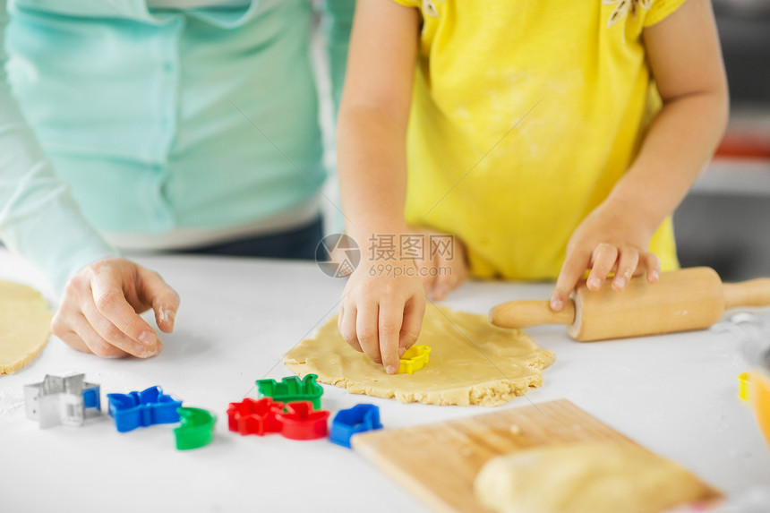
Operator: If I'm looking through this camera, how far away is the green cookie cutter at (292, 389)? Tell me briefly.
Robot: 997 millimetres, roughly.
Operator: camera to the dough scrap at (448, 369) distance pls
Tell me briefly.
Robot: Estimated at 1069 millimetres.
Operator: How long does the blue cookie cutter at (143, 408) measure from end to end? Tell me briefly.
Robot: It comes to about 64 millimetres.
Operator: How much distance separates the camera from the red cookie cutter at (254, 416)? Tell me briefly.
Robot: I'd estimate 936 millimetres.
